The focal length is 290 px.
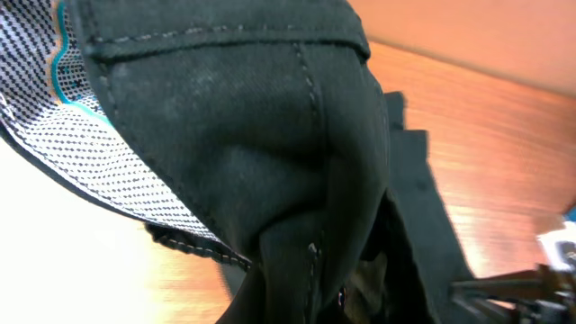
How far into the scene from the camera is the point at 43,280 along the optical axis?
0.787 ft

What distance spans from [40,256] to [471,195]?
0.494 m

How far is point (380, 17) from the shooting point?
0.387m

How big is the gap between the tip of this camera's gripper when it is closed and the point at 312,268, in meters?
0.023

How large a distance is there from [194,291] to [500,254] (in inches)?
15.80

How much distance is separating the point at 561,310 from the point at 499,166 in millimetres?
234

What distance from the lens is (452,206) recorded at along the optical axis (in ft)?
1.285

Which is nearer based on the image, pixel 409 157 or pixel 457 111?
pixel 409 157

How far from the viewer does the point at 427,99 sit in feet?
1.396

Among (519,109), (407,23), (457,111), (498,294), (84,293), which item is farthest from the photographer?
(519,109)

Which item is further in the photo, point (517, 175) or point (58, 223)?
point (517, 175)

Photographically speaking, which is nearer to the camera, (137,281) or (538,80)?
(137,281)

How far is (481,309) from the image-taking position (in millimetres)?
308

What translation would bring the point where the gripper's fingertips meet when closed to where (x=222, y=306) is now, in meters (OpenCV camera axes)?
(-0.061, 0.103, 0.181)

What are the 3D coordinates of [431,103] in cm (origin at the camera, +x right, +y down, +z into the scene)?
(21.0, -8.8, 42.7)

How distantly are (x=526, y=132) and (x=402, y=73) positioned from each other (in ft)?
0.818

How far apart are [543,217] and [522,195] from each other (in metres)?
0.048

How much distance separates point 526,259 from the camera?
0.410 m

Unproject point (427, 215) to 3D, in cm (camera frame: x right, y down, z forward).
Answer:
(17.9, 6.8, 37.4)

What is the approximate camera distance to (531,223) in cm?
43.1

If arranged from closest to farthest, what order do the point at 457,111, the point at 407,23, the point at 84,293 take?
the point at 84,293 < the point at 407,23 < the point at 457,111

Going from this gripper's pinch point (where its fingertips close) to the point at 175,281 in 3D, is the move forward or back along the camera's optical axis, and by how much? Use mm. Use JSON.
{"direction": "forward", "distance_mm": 174}

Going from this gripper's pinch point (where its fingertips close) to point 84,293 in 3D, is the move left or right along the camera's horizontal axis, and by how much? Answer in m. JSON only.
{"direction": "left", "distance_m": 0.173}

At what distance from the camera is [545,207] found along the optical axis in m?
0.449

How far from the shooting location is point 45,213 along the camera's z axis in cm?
25.1

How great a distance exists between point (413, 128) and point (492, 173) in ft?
0.486

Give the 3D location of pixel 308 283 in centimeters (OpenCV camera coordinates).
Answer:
(0.5, 2.9, 6.9)
